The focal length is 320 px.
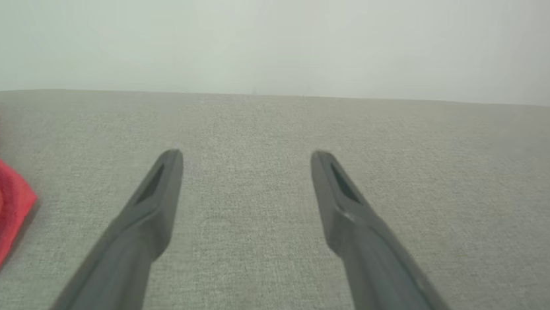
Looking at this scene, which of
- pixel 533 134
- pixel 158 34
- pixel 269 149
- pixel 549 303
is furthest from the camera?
pixel 158 34

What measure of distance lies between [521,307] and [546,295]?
0.03 m

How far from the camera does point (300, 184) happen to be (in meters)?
0.27

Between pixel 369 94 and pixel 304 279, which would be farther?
pixel 369 94

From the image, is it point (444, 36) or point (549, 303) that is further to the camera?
point (444, 36)

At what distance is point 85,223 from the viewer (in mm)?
210

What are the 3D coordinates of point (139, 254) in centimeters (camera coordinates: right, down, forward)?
(-3.1, 2.3, 7.1)

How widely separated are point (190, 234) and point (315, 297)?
0.09m

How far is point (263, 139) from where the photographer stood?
324 millimetres

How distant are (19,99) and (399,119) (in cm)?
47.7

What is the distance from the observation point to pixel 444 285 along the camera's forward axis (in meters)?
0.22

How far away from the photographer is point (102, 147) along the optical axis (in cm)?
28.3

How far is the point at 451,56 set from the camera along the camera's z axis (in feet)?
2.23

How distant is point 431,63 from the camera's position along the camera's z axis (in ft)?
2.23

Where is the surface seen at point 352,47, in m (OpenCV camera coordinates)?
(0.146, -0.206, 0.626)

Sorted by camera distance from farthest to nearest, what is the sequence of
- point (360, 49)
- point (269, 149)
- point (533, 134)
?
point (360, 49), point (533, 134), point (269, 149)

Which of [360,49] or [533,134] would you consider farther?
[360,49]

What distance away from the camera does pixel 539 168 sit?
34.5 centimetres

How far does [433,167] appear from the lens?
32.4cm

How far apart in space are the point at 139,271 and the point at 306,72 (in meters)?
0.60

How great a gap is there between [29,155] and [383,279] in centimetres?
31.2

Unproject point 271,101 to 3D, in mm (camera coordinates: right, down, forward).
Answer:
(-5, -72, 428)

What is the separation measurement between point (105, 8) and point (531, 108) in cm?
68.7
